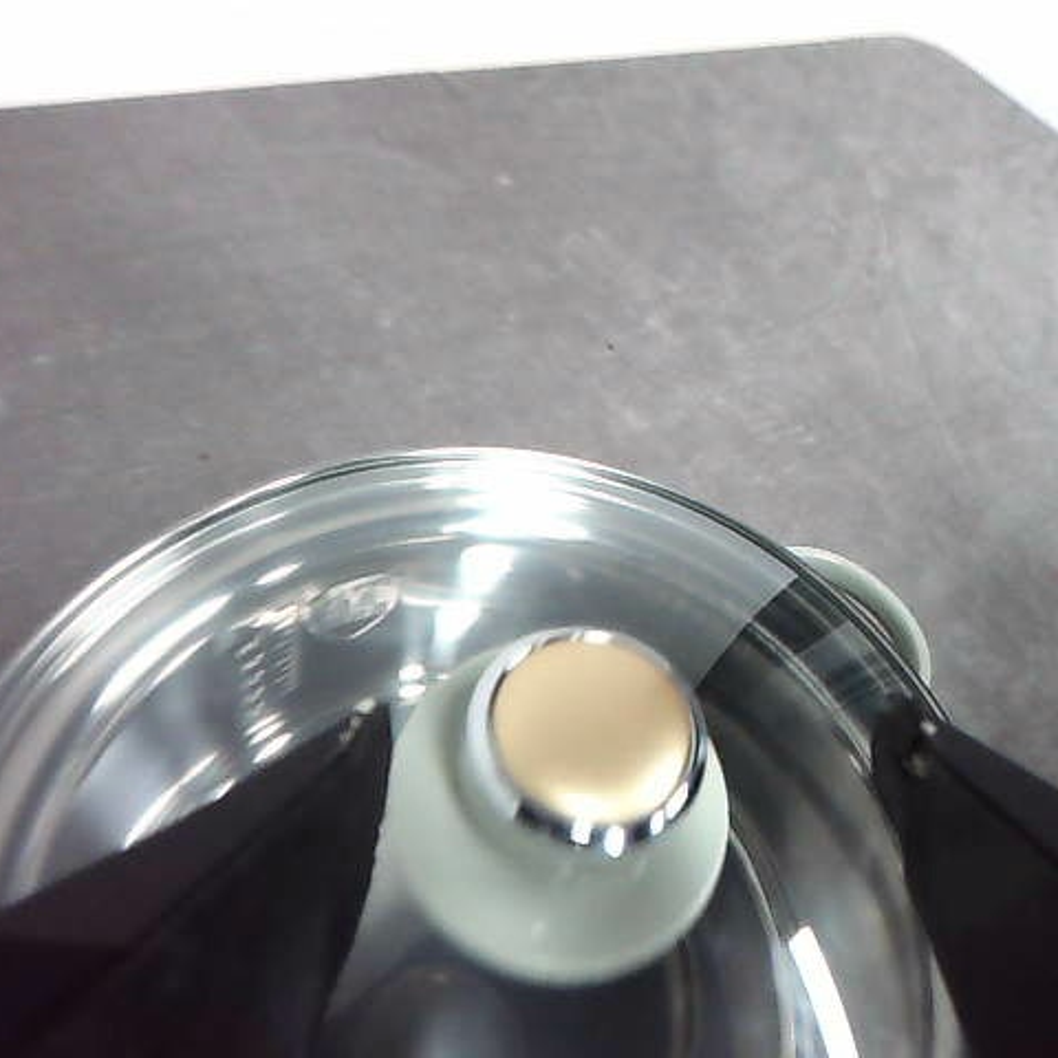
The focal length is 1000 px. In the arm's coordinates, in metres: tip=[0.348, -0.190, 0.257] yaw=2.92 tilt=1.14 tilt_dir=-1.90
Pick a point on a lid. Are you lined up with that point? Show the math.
Lid: pixel (635, 843)
Going straight down, the gripper lands at: (544, 950)
Error right in the picture ≈ 0.011 m
Error up in the picture ≈ 0.011 m
Picture right, in the arm's axes = (cos(yaw), sin(yaw)) = (cos(2.92), sin(2.92)) = (-0.976, 0.220)
Picture up, in the arm's axes = (-sin(yaw), cos(yaw)) = (-0.220, -0.976)
Move = error right * picture right + error up * picture up = 0.011 * (-0.976, 0.220) + 0.011 * (-0.220, -0.976) = (-0.013, -0.008) m
New position = tip + move = (0.348, -0.190) + (-0.013, -0.008) = (0.335, -0.198) m
Length of the move = sqrt((-0.013)^2 + (-0.008)^2) = 0.015 m
Lined up (within 0.02 m)? 0.015 < 0.02, so yes
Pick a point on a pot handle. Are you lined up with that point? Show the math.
Pot handle: pixel (847, 574)
Going straight down, the gripper lands at: (544, 950)
Error right in the picture ≈ 0.096 m
Error up in the picture ≈ 0.144 m
Picture right, in the arm's axes = (cos(yaw), sin(yaw)) = (cos(2.92), sin(2.92)) = (-0.976, 0.220)
Picture up, in the arm's axes = (-sin(yaw), cos(yaw)) = (-0.220, -0.976)
Move = error right * picture right + error up * picture up = 0.096 * (-0.976, 0.220) + 0.144 * (-0.220, -0.976) = (-0.125, -0.119) m
New position = tip + move = (0.348, -0.190) + (-0.125, -0.119) = (0.223, -0.309) m
Length of the move = sqrt((-0.125)^2 + (-0.119)^2) = 0.173 m
Lined up (within 0.02 m)? 0.173 >= 0.02, so no
